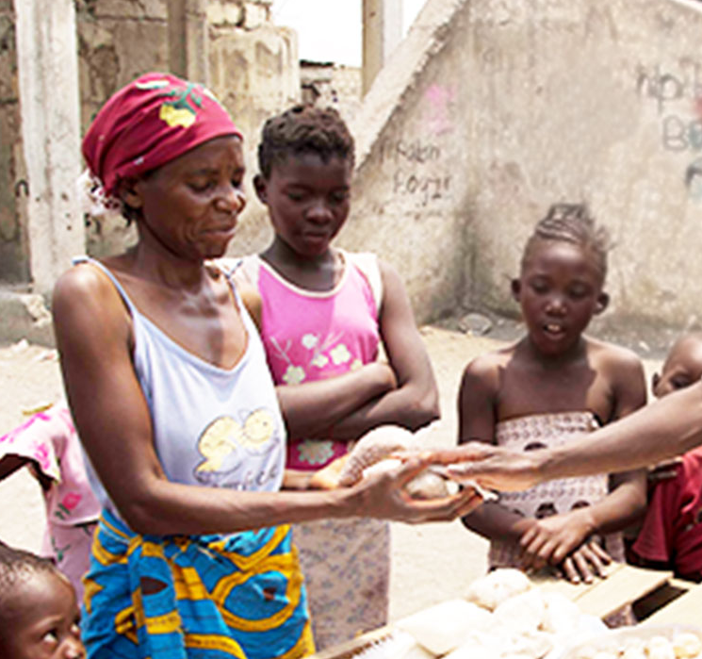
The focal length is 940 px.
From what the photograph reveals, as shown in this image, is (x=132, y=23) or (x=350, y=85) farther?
(x=350, y=85)

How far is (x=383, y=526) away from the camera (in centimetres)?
245

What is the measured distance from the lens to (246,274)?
2469 millimetres

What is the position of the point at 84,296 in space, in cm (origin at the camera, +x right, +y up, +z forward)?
(-46, 6, 162)

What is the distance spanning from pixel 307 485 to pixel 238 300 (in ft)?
1.43

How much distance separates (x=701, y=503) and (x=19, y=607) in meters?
1.71

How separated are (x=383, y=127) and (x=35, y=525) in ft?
14.6

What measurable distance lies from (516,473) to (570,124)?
640cm

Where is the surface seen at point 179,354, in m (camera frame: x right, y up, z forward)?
(-0.31, -0.04, 1.71)

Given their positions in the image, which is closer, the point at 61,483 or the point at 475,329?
the point at 61,483

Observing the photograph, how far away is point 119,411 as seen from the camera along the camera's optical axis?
1.60 meters

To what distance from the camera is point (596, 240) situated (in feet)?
8.78

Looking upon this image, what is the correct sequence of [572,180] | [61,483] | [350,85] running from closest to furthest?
[61,483] → [572,180] → [350,85]

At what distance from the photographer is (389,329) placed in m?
2.55

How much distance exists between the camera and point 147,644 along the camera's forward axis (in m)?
1.68

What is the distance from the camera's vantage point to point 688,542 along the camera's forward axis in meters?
2.45

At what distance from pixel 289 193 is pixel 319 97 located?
1188 centimetres

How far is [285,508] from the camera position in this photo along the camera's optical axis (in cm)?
171

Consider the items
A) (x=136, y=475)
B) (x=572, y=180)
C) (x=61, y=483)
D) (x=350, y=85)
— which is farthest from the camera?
(x=350, y=85)

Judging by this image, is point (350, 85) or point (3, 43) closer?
point (3, 43)

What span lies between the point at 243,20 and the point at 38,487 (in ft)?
25.8

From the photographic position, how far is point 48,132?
8.22 metres

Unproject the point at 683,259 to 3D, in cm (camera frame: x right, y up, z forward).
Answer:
(260, 55, 732)
